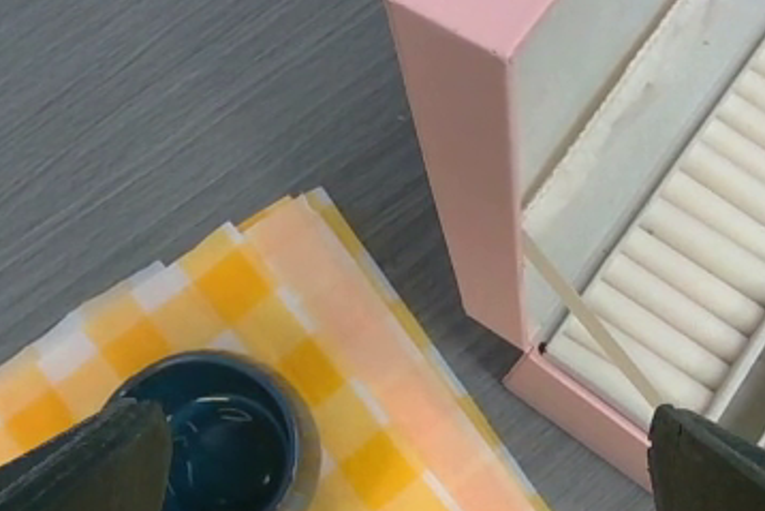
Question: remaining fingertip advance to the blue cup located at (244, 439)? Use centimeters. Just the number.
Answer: 10.7

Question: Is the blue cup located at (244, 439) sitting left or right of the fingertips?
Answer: left

